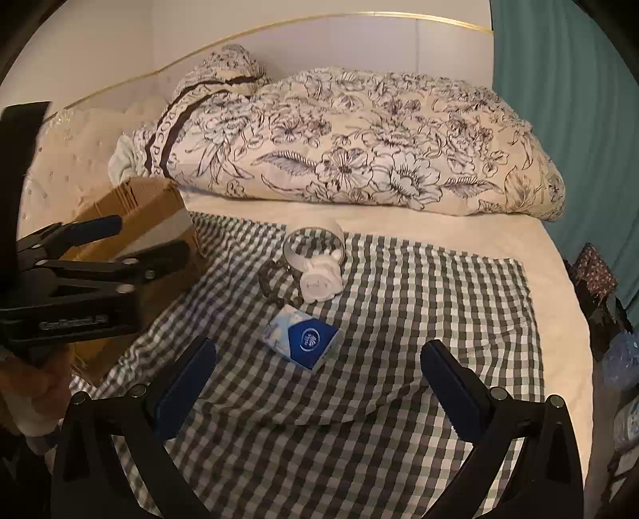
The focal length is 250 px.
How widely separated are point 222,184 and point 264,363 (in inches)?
15.96

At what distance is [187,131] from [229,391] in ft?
1.893

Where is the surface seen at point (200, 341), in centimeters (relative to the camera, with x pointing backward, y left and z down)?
(-9.4, 5.1, 3.1)

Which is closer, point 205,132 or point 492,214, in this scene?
point 492,214

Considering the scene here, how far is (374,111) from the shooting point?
47.6cm

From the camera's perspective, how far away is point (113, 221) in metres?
0.156

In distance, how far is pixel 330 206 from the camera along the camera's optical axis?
46.8 cm

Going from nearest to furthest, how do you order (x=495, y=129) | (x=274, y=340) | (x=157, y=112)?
1. (x=274, y=340)
2. (x=495, y=129)
3. (x=157, y=112)

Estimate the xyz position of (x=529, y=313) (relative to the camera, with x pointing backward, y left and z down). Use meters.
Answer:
(-0.222, -0.264, 0.056)

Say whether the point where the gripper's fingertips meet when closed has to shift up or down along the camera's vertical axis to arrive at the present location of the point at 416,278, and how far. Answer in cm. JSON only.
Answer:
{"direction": "up", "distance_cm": 2.3}

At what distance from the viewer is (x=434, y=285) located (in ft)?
0.948

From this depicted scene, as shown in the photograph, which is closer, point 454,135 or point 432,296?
point 432,296

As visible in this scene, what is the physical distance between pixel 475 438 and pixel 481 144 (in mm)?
525

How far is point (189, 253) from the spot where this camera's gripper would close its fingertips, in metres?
0.092

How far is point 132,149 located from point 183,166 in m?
0.416

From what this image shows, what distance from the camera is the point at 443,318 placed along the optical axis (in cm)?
25.4

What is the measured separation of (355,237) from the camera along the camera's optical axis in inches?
14.70

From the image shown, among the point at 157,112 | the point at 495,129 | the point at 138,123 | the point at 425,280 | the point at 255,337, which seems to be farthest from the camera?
the point at 157,112

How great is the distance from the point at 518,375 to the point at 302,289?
0.272m

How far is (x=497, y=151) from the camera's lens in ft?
1.198

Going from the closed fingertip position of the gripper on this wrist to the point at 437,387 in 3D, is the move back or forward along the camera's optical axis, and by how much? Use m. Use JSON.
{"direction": "back", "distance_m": 0.042}

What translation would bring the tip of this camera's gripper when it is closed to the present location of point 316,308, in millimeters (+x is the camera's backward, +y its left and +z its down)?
(-169, 4, 12)

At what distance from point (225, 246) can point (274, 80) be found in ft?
3.524

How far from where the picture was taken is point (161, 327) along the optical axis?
283 millimetres

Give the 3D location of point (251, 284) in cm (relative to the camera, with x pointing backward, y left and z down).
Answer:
(-33.4, 9.4, 2.2)

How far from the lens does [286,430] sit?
0.187 m

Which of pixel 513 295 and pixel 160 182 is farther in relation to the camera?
pixel 160 182
